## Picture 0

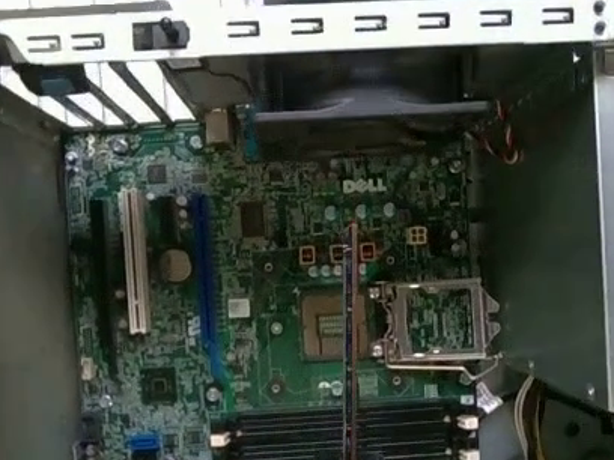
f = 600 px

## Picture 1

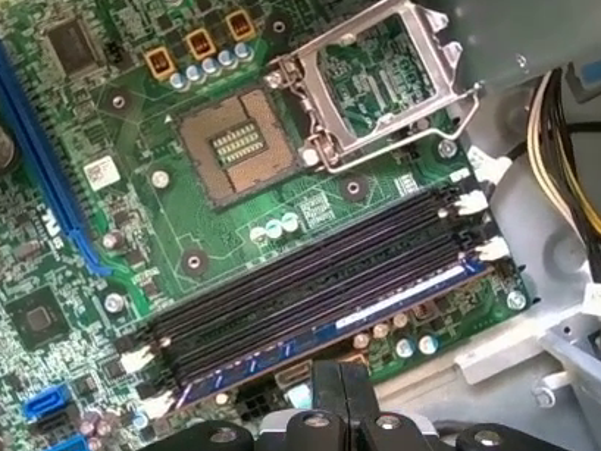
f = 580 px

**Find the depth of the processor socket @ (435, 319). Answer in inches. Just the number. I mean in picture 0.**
14.4

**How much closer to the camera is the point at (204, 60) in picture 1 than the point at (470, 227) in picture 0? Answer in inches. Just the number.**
5.4

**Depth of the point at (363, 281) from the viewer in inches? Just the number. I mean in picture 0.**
14.4

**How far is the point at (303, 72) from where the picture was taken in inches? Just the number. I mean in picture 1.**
9.3

